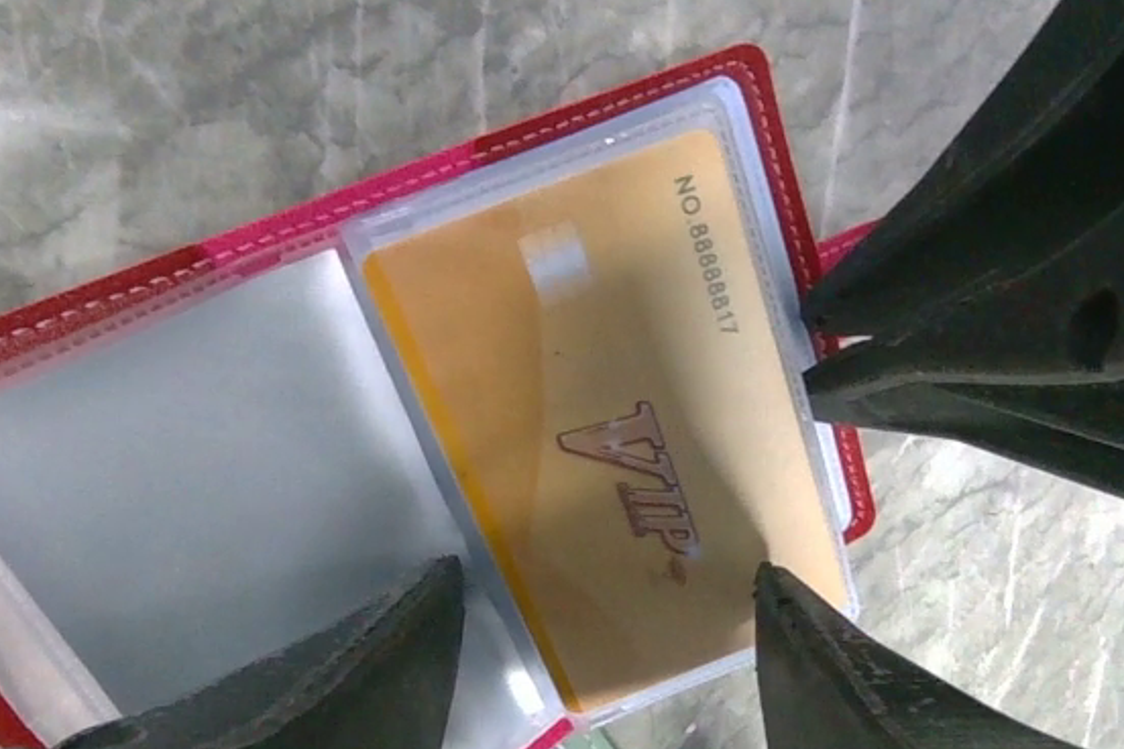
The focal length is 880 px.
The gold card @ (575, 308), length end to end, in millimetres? 86
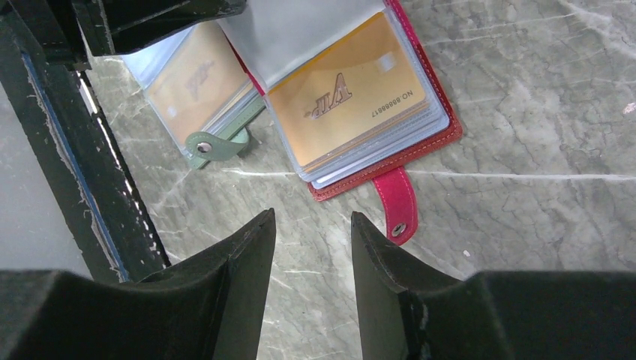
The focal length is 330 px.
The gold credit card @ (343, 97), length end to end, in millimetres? 84
